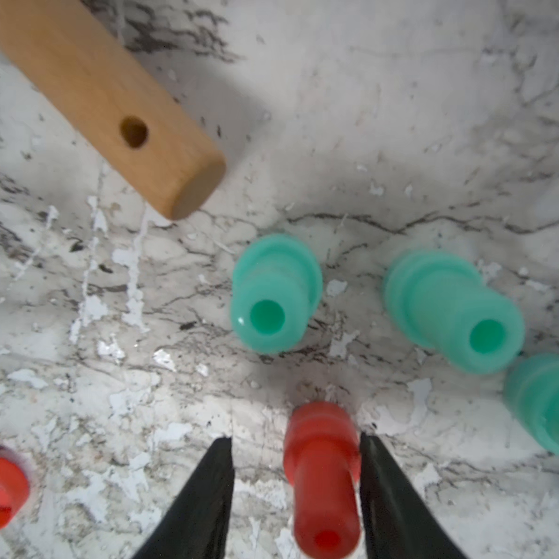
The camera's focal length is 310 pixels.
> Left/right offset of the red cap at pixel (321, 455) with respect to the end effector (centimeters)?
right 0.9 cm
